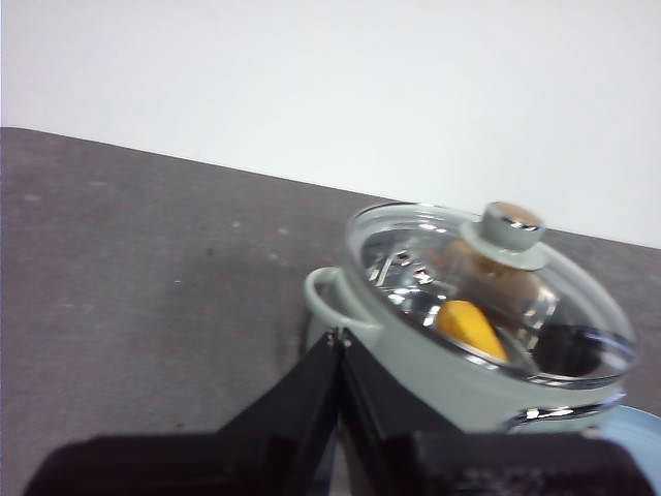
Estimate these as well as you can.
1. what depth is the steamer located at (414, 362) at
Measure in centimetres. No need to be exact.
Approximately 30 cm.
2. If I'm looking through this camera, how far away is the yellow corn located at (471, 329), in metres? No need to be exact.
It's about 0.41 m away.
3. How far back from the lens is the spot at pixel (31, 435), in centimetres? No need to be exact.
31 cm, roughly.
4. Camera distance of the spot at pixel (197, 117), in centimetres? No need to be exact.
Estimated at 75 cm.
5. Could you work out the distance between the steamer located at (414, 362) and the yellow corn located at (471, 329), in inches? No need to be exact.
Roughly 5 in in a straight line.
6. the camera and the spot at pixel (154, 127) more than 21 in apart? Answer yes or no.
yes
